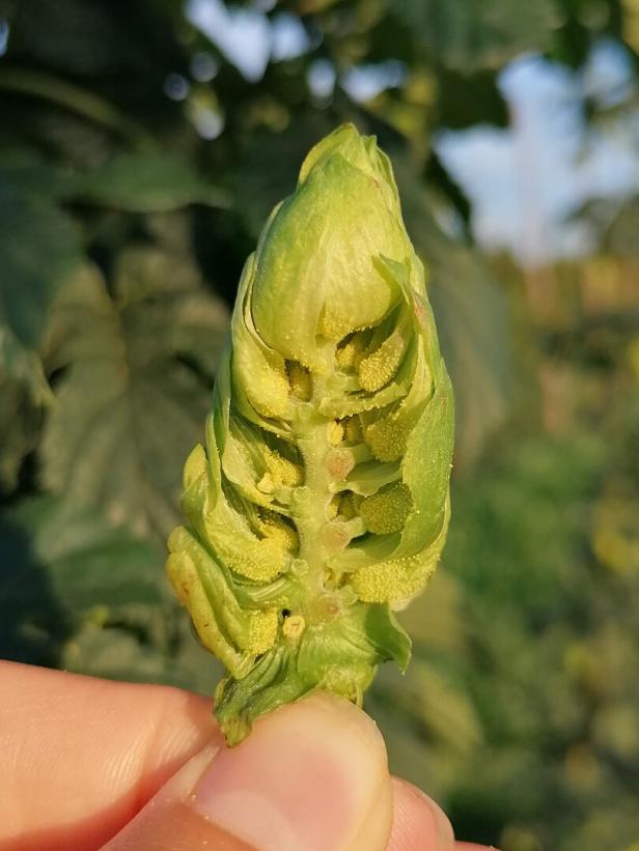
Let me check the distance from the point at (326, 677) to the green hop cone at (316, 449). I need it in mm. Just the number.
20
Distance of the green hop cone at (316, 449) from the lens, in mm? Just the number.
124
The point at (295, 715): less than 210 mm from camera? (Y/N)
Y
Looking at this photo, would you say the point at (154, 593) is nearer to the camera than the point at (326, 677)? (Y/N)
N
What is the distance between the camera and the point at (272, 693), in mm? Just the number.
127
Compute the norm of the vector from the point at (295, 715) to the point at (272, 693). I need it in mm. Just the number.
8
